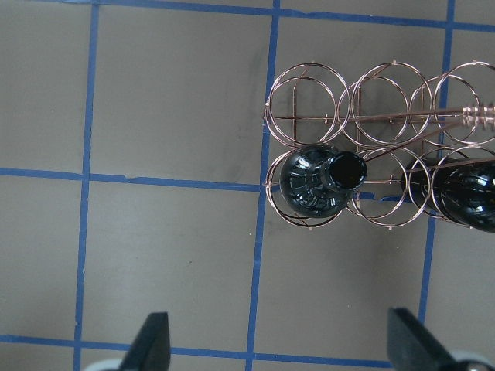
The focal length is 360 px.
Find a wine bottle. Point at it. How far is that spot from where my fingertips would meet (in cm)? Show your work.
Where the fingertips would meet: pixel (276, 317), depth ≈ 16.0 cm
Wine bottle: pixel (323, 175), depth ≈ 25.3 cm
Ahead = object depth − fingertip depth = 25.3 − 16.0 = 9.3 cm
Right of the fingertips ≈ 4.0 cm
Down from the fingertips ≈ -6.5 cm
Total distance = √(ahead² + right² + down²) = √(9.3² + 4.0² + (-6.5)²) = 12.0 cm
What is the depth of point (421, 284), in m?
0.503
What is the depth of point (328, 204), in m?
0.324
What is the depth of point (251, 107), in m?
0.489
